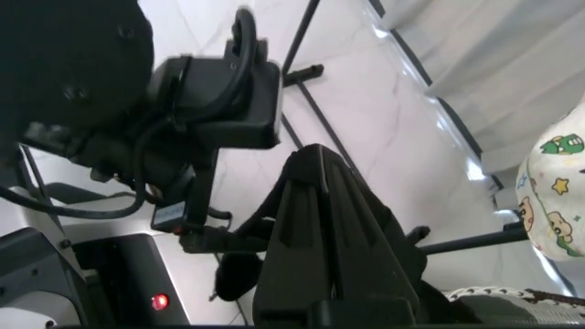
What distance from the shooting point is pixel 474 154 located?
125.9 centimetres

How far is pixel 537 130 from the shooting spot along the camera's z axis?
1084 millimetres

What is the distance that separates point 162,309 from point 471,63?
4.306ft

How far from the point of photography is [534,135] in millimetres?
1091

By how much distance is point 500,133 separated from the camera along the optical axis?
1.19 metres

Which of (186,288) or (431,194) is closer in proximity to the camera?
(186,288)

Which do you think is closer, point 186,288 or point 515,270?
point 186,288

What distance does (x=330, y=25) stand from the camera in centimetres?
130.0

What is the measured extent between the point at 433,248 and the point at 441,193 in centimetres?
44.9

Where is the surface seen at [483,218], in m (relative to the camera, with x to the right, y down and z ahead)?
(0.763, 0.209, 1.161)

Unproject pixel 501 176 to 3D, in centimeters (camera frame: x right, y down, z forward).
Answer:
(85.9, 4.5, 119.8)

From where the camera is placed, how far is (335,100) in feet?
3.78

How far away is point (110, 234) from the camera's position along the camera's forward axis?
54.4 centimetres

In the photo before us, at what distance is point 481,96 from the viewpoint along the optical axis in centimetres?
120.0

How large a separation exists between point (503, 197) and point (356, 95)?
707mm

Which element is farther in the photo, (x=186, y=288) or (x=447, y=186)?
(x=447, y=186)

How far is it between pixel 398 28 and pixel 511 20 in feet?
1.51

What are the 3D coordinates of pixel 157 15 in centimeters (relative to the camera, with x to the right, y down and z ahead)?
(-46.9, -53.4, 104.6)

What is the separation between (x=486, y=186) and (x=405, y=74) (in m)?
0.59

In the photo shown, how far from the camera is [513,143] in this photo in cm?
115.7

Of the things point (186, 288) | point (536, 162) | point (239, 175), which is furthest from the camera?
point (239, 175)

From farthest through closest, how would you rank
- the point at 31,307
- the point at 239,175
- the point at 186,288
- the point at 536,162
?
the point at 239,175
the point at 186,288
the point at 536,162
the point at 31,307

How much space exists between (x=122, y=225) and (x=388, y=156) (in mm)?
911
